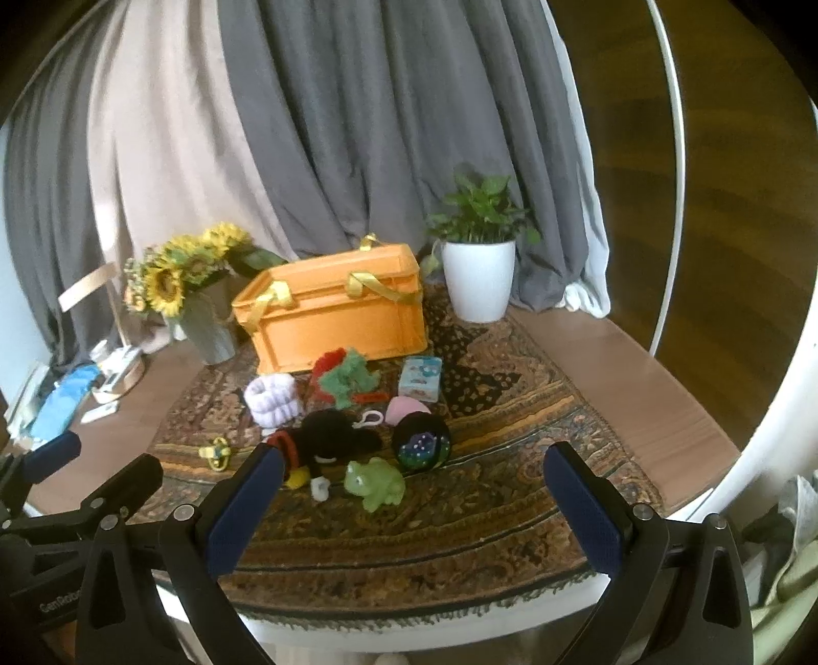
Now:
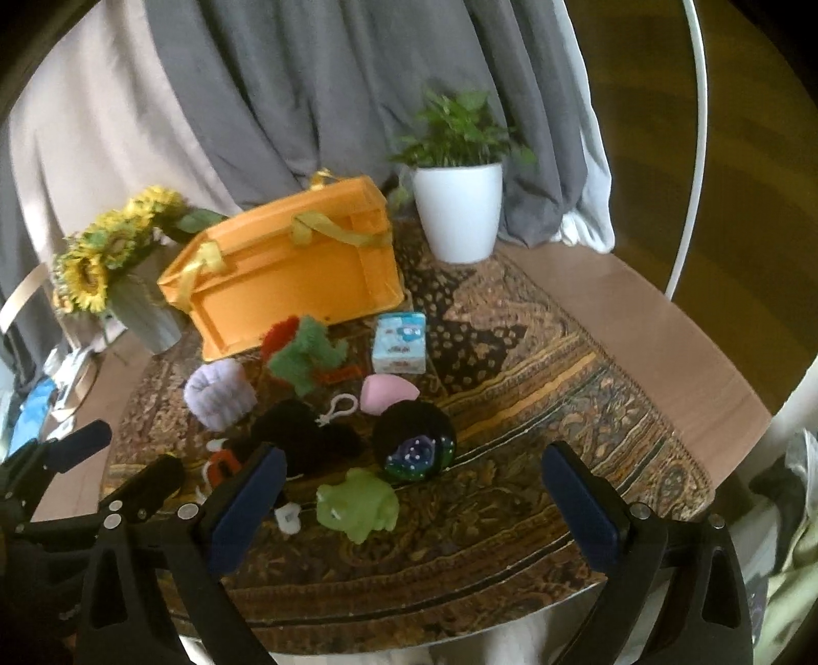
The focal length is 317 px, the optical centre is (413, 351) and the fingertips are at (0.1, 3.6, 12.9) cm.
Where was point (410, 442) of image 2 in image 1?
[419, 436]
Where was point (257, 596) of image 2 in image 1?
[281, 546]
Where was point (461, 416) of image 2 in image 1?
[460, 433]
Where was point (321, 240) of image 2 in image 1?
[368, 293]
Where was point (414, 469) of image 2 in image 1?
[419, 456]
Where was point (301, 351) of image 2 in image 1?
[345, 374]
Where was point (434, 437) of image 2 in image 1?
[436, 435]
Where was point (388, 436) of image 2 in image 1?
[403, 432]
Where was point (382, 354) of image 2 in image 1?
[405, 383]
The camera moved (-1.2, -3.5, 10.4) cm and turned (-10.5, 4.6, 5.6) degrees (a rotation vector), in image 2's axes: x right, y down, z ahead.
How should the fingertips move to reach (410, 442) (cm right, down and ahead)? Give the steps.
In image 1: (419, 436)
Lens distortion: small
With the camera's turn undone = (419, 436) rotated by (10.5, -4.6, -5.6) degrees = (399, 376)
Shift in y = 376 - 442 = -66 px
Pixels from centre = 376 - 351 = 25 px
Depth = (focal length * move down - pixels from centre * move ahead) / shift = (317 * (-3.5) - 25 * 10.4) / (-66) = (-1109.5 - 260) / (-66) = -1369.5 / (-66) = 20.8 cm
Right of the camera: about -0.2 cm
Down from the camera: about 6.2 cm
Offset = (right, down, depth) - fingertips = (-0.2, 6.2, 20.8) - (0.1, 3.6, 12.9) = (-0.3, 2.6, 7.9) cm
Between the fingers? no
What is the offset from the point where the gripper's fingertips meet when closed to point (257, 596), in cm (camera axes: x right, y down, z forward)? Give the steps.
In image 1: (281, 546)
Lens distortion: too large to triangulate
Estimated depth: about 17.4 cm
Right of the camera: about -12.6 cm
Down from the camera: about 19.8 cm
Offset = (right, down, depth) - fingertips = (-12.6, 19.8, 17.4) - (0.1, 3.6, 12.9) = (-12.7, 16.2, 4.5) cm
Between the fingers? no
